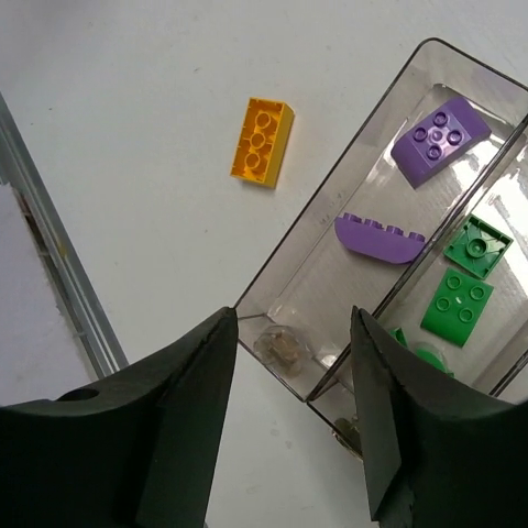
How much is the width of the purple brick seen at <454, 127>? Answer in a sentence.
The width across the purple brick seen at <454, 127> works out to 3.4 cm.
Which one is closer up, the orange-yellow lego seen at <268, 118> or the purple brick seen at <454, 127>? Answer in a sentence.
Looking at the orange-yellow lego seen at <268, 118> and the purple brick seen at <454, 127>, what sits nearer the lens is the purple brick.
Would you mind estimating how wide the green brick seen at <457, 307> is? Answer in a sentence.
The green brick seen at <457, 307> is roughly 3.1 cm across.
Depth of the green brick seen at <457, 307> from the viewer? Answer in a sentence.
The green brick seen at <457, 307> has a depth from the camera of 28.4 cm.
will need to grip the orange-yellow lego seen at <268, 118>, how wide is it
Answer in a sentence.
The orange-yellow lego seen at <268, 118> is roughly 3.7 cm across.
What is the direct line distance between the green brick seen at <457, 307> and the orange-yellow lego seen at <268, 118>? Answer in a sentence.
distance from the green brick seen at <457, 307> to the orange-yellow lego seen at <268, 118> is roughly 20.1 cm
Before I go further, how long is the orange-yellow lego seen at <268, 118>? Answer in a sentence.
The span of the orange-yellow lego seen at <268, 118> along its longest direction is 6.4 cm.
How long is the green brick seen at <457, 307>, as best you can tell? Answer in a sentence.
The longest visible dimension of the green brick seen at <457, 307> is 4.4 cm.
